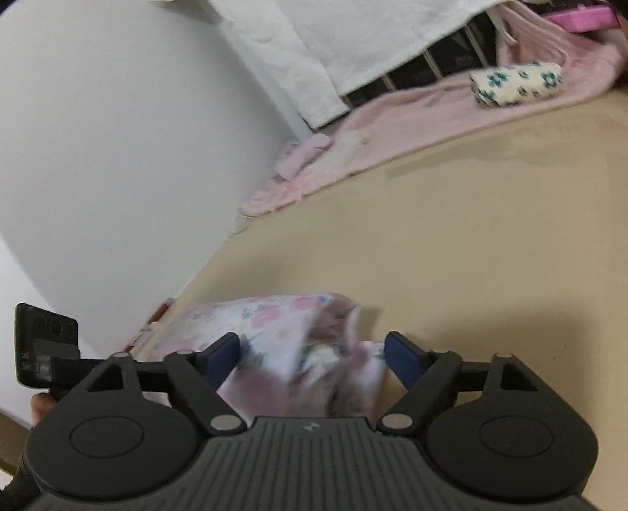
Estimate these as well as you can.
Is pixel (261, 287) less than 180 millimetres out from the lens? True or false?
false
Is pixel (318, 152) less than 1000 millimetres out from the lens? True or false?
true
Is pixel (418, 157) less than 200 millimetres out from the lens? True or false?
false
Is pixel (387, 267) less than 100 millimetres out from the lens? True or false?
false
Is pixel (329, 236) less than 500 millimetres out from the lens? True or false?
true
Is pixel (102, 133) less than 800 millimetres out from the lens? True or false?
true
